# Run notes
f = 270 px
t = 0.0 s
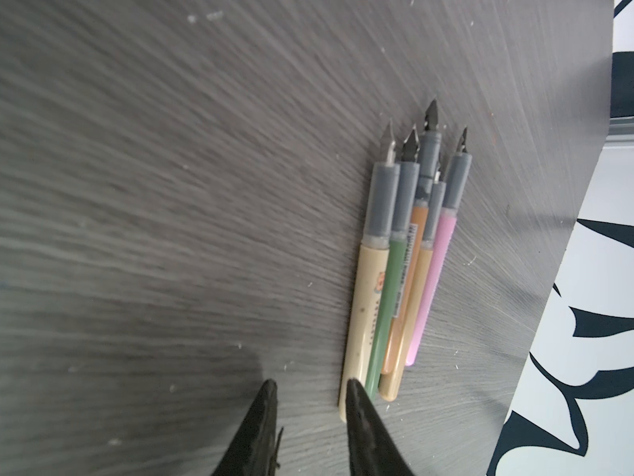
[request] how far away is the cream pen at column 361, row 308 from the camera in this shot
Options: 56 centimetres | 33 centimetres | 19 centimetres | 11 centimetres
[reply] 11 centimetres
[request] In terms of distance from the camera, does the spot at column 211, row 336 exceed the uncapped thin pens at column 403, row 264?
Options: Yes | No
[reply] No
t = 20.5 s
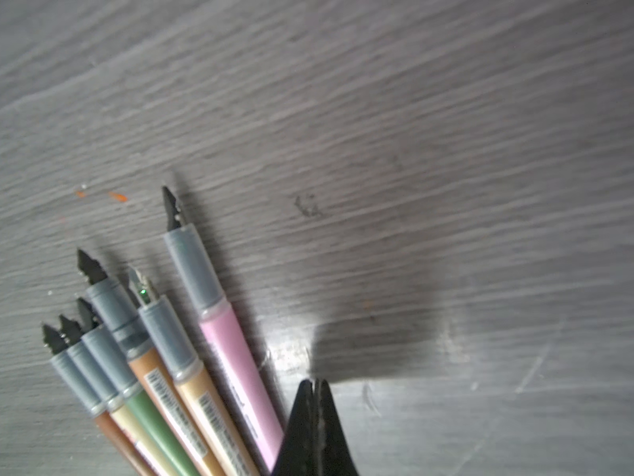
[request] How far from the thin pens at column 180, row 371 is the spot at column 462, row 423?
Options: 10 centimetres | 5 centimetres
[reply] 10 centimetres
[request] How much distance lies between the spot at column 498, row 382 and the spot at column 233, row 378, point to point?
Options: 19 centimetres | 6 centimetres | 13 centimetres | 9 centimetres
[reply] 9 centimetres
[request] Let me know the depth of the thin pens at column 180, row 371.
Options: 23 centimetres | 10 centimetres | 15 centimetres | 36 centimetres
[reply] 10 centimetres
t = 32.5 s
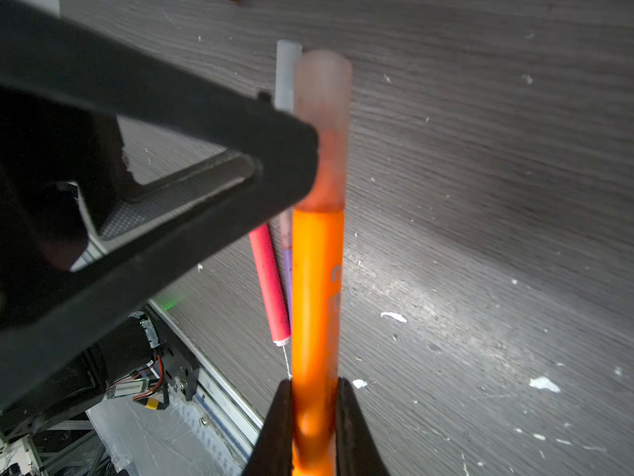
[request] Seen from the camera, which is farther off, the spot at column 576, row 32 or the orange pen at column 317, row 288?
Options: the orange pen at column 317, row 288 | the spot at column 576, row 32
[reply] the spot at column 576, row 32
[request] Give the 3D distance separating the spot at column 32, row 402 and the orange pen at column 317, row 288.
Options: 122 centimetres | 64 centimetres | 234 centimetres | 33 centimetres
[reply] 33 centimetres
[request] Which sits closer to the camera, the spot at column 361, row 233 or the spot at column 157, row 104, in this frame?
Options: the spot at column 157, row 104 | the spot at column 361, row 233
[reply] the spot at column 157, row 104
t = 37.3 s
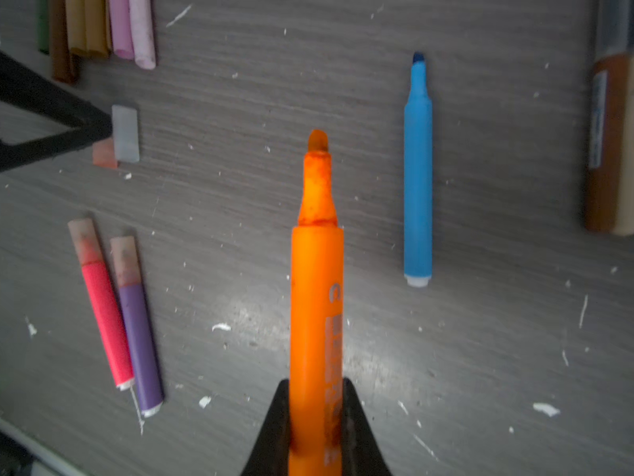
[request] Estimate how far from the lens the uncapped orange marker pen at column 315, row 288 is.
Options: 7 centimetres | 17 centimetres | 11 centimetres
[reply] 7 centimetres
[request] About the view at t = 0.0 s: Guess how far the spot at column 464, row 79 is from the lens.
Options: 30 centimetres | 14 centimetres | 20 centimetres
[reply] 14 centimetres
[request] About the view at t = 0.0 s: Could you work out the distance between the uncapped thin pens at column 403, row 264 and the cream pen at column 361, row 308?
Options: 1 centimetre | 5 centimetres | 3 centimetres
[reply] 3 centimetres
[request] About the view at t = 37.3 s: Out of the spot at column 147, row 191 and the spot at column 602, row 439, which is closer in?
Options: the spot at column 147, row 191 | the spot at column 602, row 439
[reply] the spot at column 602, row 439
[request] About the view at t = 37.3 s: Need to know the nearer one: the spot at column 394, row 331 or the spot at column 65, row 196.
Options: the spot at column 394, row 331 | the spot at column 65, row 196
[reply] the spot at column 394, row 331
